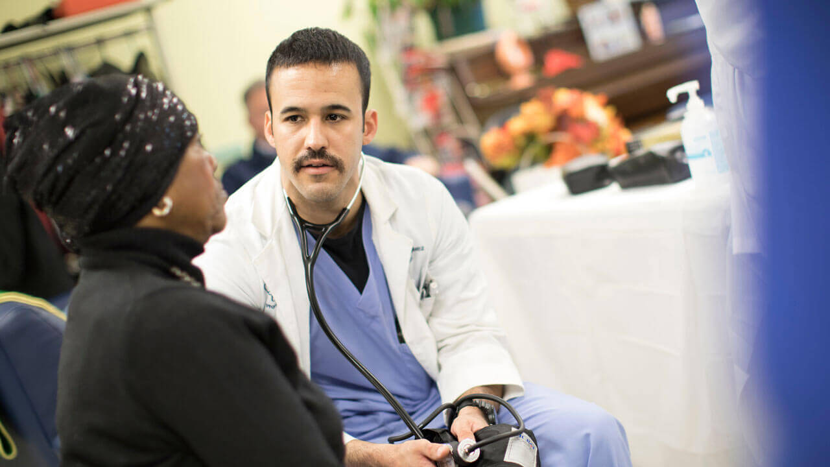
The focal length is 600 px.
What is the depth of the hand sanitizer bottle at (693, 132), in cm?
129.4
